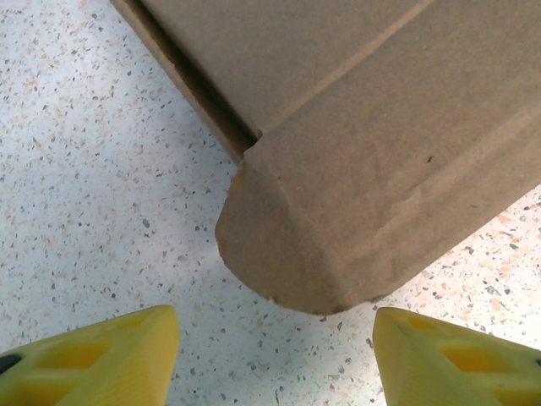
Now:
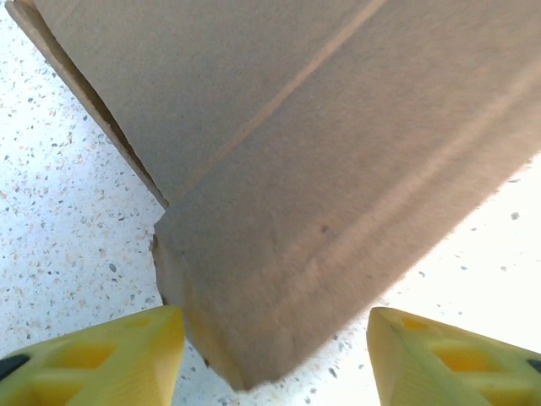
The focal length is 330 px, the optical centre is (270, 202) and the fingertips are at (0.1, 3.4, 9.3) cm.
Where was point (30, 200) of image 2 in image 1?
[66, 150]
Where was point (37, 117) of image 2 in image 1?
[80, 69]
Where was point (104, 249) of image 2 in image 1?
[138, 204]
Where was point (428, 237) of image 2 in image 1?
[535, 171]
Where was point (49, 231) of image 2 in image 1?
[83, 182]
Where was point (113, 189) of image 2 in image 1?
[153, 144]
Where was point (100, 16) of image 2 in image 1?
out of view
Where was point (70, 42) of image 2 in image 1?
out of view
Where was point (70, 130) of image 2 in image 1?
[113, 84]
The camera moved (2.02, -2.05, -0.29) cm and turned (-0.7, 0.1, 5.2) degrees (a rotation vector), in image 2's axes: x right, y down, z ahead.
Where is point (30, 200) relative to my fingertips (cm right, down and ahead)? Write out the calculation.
In image 1: (66, 150)
Lens distortion: small
Corrected for the turn = (66, 150) rotated by (0.7, -0.1, -5.2) degrees = (61, 165)
Shift in y = 165 − 200 = -35 px
Pixels from centre = 165 − 202 = -37 px
Depth = (focal length × move down − pixels from centre × move ahead) / shift = (330 × (-2.05) − (-37) × (-0.29)) / (-35) = (-676.5 − 10.73) / (-35) = -687.23 / (-35) = 19.6 cm
Right of the camera = (x − centre x) × depth / focal length = (30 − 270) × 19.6 / 330 = -14.3 cm
Down from the camera = (y − centre y) × depth / focal length = (200 − 202) × 19.6 / 330 = -0.1 cm
Offset = (right, down, depth) − fingertips = (-14.3, -0.1, 19.6) − (0.1, 3.4, 9.3) = (-14.4, -3.5, 10.3) cm
Between the fingers? no
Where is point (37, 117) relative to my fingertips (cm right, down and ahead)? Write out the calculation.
In image 1: (80, 69)
Lens distortion: small
Corrected for the turn = (80, 69) rotated by (0.7, -0.1, -5.2) degrees = (67, 82)
Shift in y = 82 − 117 = -35 px
Pixels from centre = 82 − 202 = -120 px
Depth = (focal length × move down − pixels from centre × move ahead) / shift = (330 × (-2.05) − (-120) × (-0.29)) / (-35) = (-676.5 − 34.8) / (-35) = -711.3 / (-35) = 20.3 cm
Right of the camera ≈ -14.5 cm
Down from the camera ≈ -5.3 cm
Offset = (right, down, depth) − fingertips = (-14.5, -5.3, 20.3) − (0.1, 3.4, 9.3) = (-14.6, -8.7, 11.0) cm
Between the fingers? no
